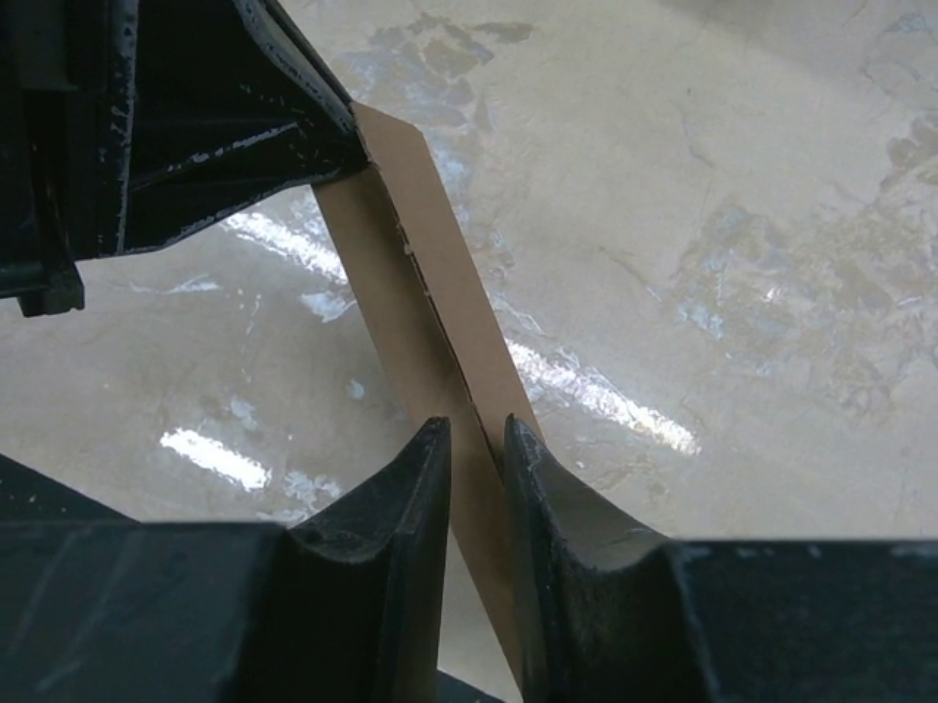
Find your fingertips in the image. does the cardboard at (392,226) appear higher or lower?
Higher
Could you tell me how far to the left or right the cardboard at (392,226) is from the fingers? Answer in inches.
Left by 1.0 inches
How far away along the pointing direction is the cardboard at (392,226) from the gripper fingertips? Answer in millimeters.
54 millimeters
